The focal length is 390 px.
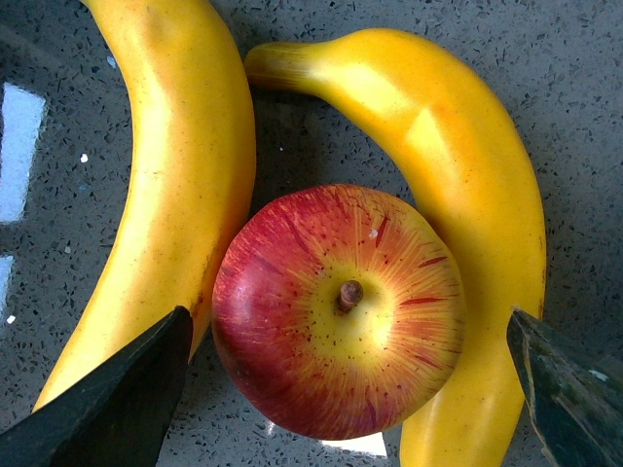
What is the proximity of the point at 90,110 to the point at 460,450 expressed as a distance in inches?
7.11

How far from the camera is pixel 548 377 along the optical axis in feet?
0.27

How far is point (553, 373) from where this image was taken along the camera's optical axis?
0.08 m

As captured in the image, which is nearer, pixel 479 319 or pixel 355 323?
pixel 355 323

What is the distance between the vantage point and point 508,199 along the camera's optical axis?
4.79 inches

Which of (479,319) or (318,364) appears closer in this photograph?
(318,364)

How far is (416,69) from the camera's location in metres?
0.12

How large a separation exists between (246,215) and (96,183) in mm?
65

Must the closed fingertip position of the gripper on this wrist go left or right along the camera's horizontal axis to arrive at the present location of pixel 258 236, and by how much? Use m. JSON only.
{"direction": "left", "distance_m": 0.022}

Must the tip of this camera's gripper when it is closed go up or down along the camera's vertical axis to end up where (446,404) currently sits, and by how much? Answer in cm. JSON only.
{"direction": "down", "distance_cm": 3.4}

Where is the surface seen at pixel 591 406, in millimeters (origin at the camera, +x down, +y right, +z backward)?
(31, 52, -71)

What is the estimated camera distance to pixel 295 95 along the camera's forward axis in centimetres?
15.3

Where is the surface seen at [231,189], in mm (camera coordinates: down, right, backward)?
(-15, -25, -121)

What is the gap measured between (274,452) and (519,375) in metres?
0.11

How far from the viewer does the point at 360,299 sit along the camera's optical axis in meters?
0.09

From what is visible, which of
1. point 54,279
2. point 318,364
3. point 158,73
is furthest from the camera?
point 54,279

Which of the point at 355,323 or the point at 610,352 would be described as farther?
the point at 610,352

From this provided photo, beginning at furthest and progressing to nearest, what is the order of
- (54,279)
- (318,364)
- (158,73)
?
(54,279) > (158,73) > (318,364)

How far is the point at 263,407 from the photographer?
0.10 metres

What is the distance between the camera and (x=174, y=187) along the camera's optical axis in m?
0.12

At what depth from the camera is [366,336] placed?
9.7 cm

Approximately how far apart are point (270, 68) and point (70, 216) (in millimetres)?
95

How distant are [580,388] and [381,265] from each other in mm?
47

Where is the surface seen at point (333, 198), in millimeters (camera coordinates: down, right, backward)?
(-10, 6, -100)

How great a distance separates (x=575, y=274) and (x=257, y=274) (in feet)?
0.47

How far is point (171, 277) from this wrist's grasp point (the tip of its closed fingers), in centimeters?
5.4

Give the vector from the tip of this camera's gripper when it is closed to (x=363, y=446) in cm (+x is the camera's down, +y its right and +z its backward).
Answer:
(6.7, 1.3, -6.2)
